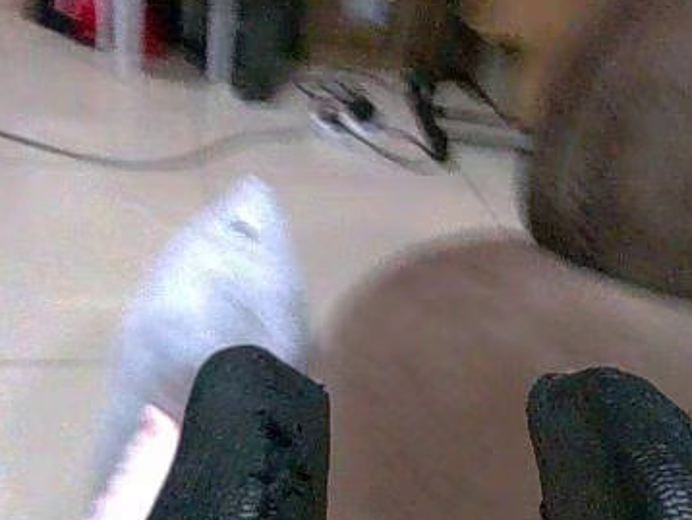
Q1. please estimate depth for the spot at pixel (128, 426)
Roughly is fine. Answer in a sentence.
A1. The camera sees the spot at pixel (128, 426) at a depth of 53 cm.

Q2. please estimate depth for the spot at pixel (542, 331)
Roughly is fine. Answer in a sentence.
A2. The camera sees the spot at pixel (542, 331) at a depth of 52 cm.

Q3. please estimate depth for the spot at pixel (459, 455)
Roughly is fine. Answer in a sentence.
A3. The camera sees the spot at pixel (459, 455) at a depth of 41 cm.

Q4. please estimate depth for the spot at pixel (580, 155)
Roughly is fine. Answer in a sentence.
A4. The camera sees the spot at pixel (580, 155) at a depth of 61 cm.

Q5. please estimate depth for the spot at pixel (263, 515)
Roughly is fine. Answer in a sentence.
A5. The camera sees the spot at pixel (263, 515) at a depth of 7 cm.

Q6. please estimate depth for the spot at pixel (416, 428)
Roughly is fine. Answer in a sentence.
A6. The camera sees the spot at pixel (416, 428) at a depth of 43 cm.

